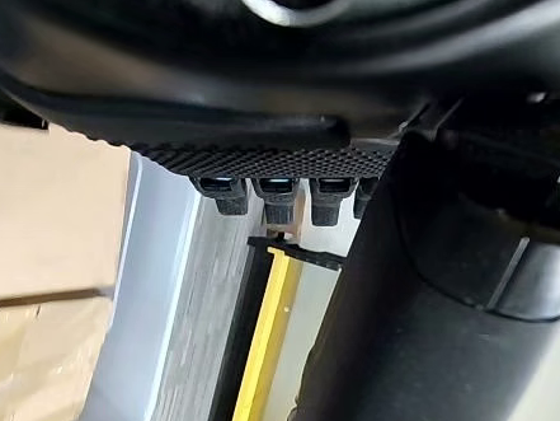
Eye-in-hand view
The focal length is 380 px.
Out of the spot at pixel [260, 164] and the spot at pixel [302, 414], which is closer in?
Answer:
the spot at pixel [302, 414]
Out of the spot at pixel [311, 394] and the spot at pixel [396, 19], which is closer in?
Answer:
the spot at pixel [396, 19]
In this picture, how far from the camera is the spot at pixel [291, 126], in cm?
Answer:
around 6.2 centimetres
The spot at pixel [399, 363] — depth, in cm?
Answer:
around 5.8 centimetres
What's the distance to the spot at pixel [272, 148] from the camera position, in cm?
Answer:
around 7.8 centimetres
